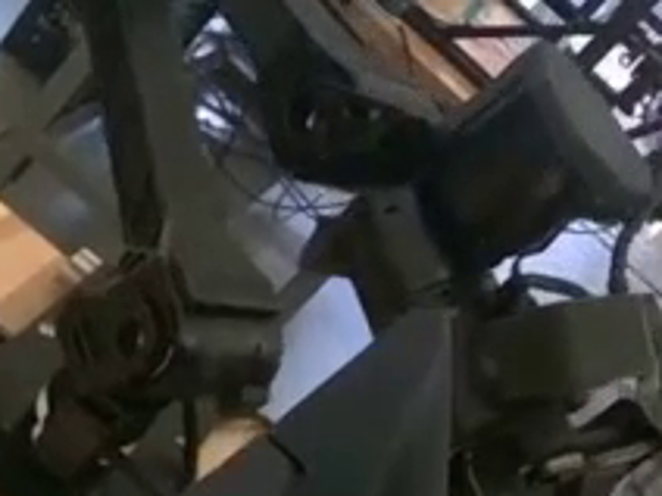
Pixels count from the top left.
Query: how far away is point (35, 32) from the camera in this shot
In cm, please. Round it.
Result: From where the picture was taken, point (35, 32) is about 244 centimeters away.
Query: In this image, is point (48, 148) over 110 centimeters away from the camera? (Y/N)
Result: Y
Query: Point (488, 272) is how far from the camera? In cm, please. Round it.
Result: The z-distance from the camera to point (488, 272) is 42 centimeters.
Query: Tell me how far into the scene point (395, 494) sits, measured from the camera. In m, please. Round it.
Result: In this image, the depth of point (395, 494) is roughly 0.07 meters.
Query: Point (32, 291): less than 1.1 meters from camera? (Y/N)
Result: Y
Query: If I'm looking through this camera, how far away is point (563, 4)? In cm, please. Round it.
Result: Seen from the camera, point (563, 4) lies at a depth of 219 centimeters.
